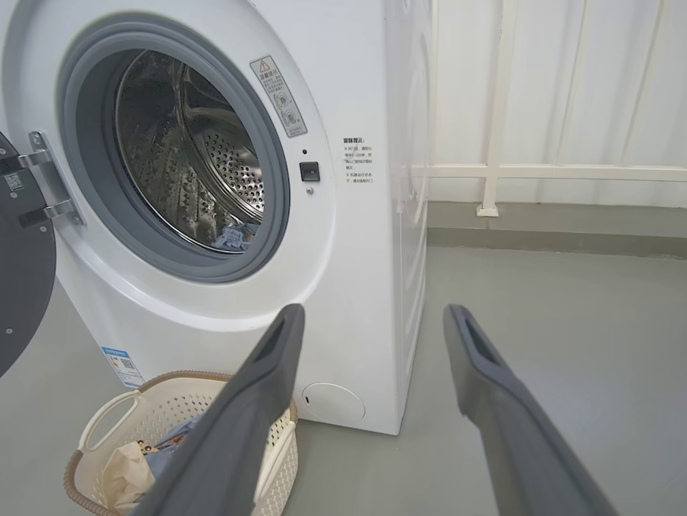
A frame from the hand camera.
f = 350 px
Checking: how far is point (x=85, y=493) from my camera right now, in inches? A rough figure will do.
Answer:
17 in
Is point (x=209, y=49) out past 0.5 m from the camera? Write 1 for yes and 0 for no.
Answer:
0
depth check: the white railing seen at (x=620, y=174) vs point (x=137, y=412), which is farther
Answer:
the white railing seen at (x=620, y=174)
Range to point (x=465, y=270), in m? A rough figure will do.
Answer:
0.98 m
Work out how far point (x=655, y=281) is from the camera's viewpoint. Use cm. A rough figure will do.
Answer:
86 cm
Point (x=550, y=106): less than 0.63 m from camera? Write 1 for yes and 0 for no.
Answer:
0
